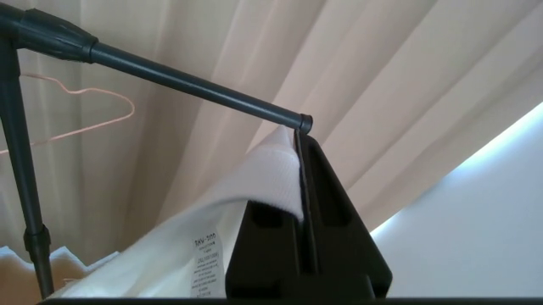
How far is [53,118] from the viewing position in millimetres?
650

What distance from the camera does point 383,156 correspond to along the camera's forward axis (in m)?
0.740

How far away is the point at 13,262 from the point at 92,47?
49.19 inches

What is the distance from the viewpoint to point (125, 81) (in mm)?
594

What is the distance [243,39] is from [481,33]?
42.6cm

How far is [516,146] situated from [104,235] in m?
1.328

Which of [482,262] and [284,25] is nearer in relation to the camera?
[284,25]

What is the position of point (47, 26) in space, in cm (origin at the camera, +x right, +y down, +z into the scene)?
(-18.7, -10.4, 23.0)

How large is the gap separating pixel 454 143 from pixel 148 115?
0.758m

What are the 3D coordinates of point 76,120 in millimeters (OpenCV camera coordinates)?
(-464, -74, 657)

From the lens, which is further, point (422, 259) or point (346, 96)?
point (422, 259)

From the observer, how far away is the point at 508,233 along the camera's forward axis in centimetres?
66.8

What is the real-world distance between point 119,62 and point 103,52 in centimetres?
1.4

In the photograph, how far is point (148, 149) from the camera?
2.392 feet

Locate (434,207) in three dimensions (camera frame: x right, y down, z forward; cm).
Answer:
(49.1, 17.0, 83.0)

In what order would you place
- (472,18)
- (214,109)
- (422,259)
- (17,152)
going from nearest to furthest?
(17,152) < (472,18) < (214,109) < (422,259)

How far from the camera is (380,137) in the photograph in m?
0.686

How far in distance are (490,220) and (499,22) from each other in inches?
19.27

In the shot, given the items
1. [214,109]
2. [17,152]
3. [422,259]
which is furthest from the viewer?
[422,259]

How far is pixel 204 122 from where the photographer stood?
66.4cm

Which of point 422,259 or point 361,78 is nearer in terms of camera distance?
point 361,78

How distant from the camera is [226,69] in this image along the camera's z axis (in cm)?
56.3
